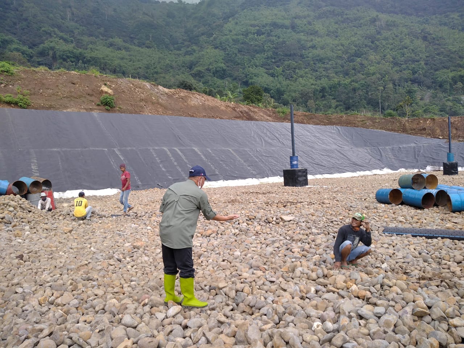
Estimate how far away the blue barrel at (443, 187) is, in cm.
923.4
